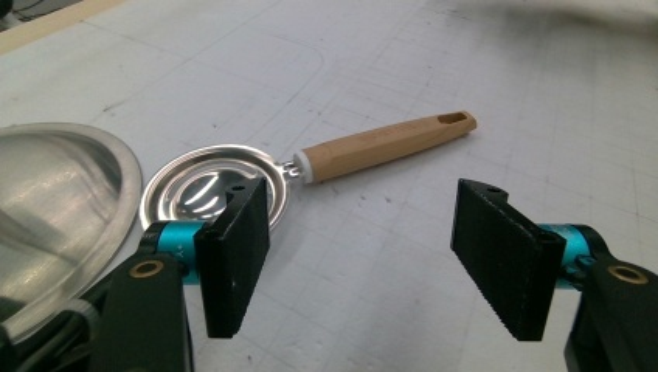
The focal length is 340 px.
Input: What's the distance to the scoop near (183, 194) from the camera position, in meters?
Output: Around 0.177 m.
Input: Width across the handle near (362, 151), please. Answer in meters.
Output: 0.019 m or so.
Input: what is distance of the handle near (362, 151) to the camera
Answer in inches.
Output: Approximately 7.6 in.
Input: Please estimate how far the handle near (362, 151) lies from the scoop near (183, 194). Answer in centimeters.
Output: 9.9 cm or so.
